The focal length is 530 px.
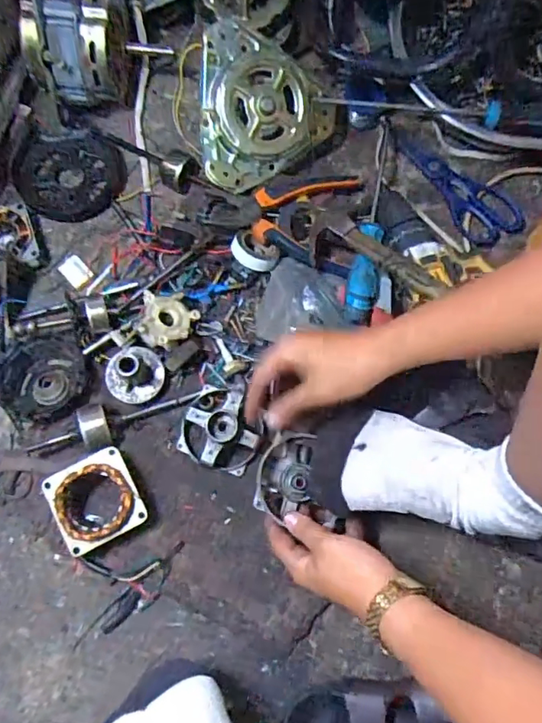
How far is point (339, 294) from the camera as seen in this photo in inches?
22.79

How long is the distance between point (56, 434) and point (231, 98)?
39.3cm

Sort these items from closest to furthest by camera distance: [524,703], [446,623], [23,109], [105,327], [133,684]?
1. [524,703]
2. [446,623]
3. [133,684]
4. [105,327]
5. [23,109]

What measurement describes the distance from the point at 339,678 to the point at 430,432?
0.23m

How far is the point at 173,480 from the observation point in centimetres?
52.5

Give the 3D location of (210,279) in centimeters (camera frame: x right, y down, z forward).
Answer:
(-6.7, -9.0, 58.5)

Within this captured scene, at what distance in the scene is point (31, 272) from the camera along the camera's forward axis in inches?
23.60

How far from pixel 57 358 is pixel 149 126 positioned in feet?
1.02

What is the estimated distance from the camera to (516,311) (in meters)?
0.35

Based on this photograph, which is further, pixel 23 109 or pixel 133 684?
pixel 23 109

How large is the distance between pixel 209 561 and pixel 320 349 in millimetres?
235

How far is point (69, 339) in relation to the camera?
0.56 metres

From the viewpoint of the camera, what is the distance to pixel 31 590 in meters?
0.50

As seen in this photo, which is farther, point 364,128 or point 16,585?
point 364,128

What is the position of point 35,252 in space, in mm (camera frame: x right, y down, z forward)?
(-259, -121, 583)

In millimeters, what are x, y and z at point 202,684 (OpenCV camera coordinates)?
(-52, 243, 403)

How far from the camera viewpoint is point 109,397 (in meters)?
0.53

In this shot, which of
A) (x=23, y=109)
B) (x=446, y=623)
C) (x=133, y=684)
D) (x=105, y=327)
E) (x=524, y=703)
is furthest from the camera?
(x=23, y=109)

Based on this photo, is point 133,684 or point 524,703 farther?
point 133,684

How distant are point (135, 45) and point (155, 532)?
540 mm

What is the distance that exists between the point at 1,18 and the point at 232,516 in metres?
0.58

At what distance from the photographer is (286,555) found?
1.444 ft

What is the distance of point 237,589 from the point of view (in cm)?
50.4
